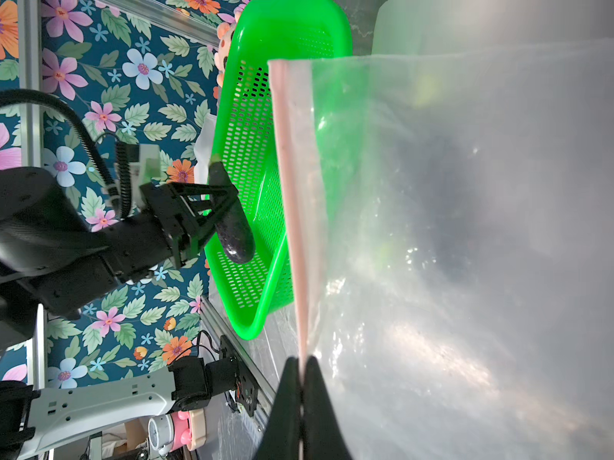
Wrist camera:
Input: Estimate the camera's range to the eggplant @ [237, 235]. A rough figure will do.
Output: About 0.30 metres.
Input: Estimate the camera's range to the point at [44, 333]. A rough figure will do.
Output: About 0.60 metres.
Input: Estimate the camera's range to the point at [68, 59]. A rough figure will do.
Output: About 0.55 metres.
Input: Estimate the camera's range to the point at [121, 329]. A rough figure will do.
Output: About 0.73 metres.
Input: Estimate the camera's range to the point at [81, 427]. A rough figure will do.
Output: About 0.37 metres.
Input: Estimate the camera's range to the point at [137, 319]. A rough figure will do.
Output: About 0.75 metres.
